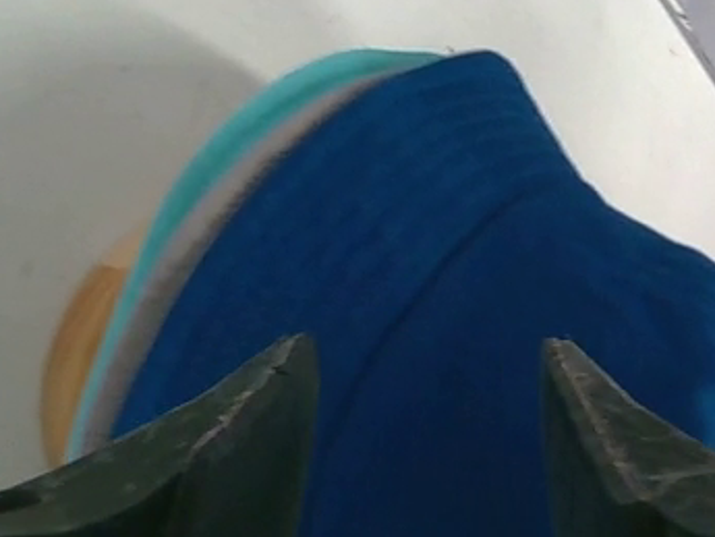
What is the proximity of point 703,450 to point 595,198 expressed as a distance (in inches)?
6.64

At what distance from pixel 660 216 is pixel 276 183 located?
1.844 feet

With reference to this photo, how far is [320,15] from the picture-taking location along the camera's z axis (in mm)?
390

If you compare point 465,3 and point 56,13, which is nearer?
point 56,13

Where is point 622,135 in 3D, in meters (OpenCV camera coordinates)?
(0.210, -0.105, 0.625)

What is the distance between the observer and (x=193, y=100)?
1.143 feet

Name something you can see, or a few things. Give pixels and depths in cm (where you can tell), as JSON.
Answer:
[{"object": "wooden stand", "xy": [77, 363]}, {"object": "blue hat", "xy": [492, 382], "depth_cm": 19.4}, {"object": "teal brim", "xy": [268, 117], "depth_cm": 21.8}]

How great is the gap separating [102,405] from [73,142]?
141 mm

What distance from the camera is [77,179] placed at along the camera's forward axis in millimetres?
317

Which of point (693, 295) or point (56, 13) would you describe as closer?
point (693, 295)

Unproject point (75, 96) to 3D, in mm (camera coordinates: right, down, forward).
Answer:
(-103, -63, 313)

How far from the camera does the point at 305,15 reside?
38.3cm

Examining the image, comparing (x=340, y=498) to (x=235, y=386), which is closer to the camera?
(x=235, y=386)

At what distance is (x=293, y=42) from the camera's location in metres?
0.380

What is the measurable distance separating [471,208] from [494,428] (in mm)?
63

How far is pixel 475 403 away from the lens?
0.193 metres

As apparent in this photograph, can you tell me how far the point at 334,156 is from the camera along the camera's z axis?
215 millimetres

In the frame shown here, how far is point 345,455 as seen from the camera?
0.199 metres
